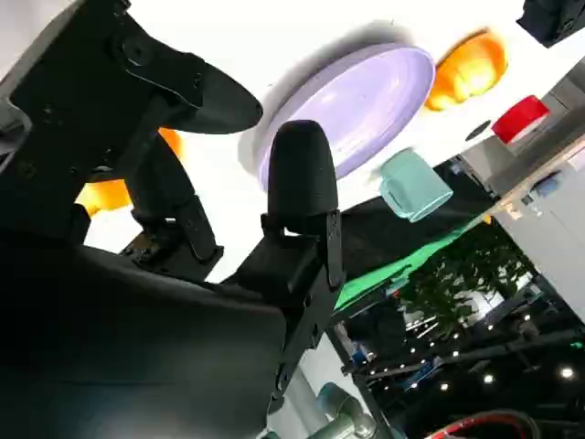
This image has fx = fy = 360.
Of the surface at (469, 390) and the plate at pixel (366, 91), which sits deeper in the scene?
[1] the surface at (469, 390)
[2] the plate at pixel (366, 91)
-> 1
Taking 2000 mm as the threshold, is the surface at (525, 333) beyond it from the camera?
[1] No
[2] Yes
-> 2
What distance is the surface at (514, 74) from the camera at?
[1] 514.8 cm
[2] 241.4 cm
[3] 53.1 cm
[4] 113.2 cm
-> 3
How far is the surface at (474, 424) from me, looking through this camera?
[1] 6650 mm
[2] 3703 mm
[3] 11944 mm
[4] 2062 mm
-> 2
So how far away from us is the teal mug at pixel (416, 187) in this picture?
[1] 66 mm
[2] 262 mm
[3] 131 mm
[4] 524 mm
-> 4
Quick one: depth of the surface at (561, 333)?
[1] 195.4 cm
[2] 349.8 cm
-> 2
